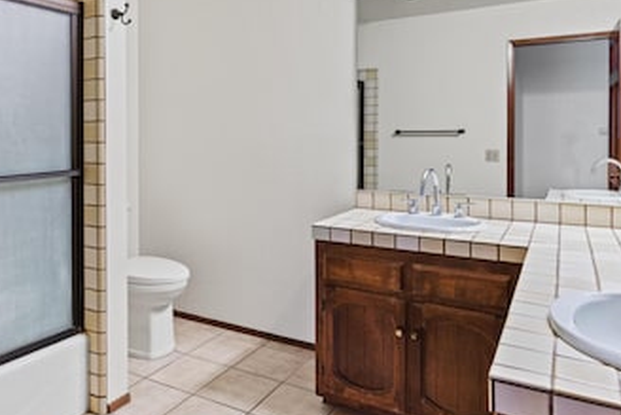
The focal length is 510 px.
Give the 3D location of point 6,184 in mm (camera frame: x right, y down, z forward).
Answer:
(-1181, -91, 1897)

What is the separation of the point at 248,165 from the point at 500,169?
54.9 inches

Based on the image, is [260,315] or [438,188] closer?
[438,188]

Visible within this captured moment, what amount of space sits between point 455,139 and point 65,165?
1.82 metres

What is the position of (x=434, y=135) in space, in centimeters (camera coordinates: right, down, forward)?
(61, -37, 257)

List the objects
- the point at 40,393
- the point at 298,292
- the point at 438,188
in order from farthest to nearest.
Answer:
the point at 298,292 > the point at 438,188 > the point at 40,393

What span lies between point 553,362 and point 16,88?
197cm

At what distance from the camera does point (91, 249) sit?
7.20ft

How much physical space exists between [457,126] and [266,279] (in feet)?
4.61

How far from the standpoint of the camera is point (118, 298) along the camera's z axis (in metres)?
2.28

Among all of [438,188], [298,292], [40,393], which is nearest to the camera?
[40,393]

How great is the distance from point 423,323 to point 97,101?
1619mm

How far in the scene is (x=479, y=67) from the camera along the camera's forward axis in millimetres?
2457

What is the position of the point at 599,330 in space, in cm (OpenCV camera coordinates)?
(64, 27, 124)

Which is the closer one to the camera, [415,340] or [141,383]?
[415,340]

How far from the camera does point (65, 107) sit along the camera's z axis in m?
2.08

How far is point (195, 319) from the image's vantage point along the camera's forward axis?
3388 mm

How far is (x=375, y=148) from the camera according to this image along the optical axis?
2692 millimetres

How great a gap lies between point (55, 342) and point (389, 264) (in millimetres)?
1413

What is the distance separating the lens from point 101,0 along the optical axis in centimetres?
204

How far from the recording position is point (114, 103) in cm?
218

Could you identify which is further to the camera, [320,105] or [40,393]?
[320,105]

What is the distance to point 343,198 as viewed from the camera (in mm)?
2793
